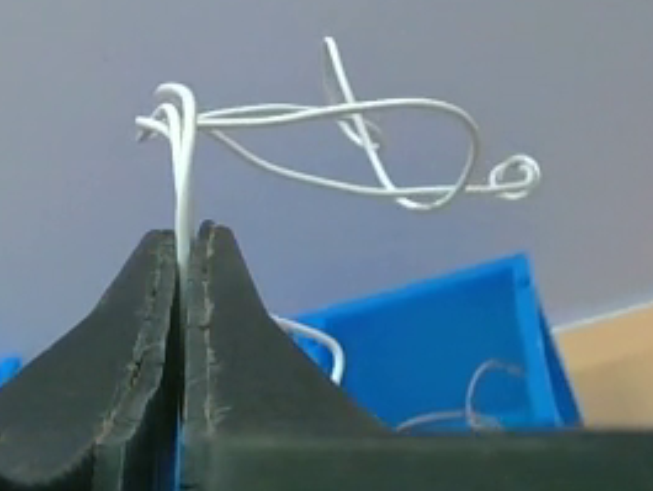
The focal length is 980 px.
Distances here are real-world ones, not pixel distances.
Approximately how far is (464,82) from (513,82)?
0.108ft

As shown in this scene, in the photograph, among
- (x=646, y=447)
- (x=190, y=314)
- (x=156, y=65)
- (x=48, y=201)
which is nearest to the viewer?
(x=646, y=447)

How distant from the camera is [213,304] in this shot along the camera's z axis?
111 millimetres

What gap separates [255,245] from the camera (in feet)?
2.459

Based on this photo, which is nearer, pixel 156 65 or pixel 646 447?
pixel 646 447

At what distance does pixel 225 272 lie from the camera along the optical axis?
124 mm

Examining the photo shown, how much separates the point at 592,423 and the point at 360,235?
20.3 cm

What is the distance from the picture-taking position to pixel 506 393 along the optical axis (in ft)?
2.230

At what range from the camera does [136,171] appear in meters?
0.725

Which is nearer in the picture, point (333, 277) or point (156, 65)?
point (156, 65)

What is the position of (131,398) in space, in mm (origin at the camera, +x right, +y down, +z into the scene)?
(-17, 13, 87)

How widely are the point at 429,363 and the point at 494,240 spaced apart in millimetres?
113

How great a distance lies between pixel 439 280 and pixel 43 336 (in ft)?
1.135

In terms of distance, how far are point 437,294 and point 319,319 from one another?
8.1 cm

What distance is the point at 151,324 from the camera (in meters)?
0.105

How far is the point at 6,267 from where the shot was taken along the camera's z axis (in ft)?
2.536

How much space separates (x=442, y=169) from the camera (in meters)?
0.709

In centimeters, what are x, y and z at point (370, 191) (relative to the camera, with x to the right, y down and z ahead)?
(3.0, -3.9, 69.6)

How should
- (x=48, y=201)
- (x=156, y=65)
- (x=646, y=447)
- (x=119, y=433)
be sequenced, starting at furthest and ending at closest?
(x=48, y=201), (x=156, y=65), (x=119, y=433), (x=646, y=447)

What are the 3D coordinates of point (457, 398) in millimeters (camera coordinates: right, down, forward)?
(86, 101, 688)

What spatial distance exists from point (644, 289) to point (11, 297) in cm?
49.1

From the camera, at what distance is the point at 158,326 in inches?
4.15
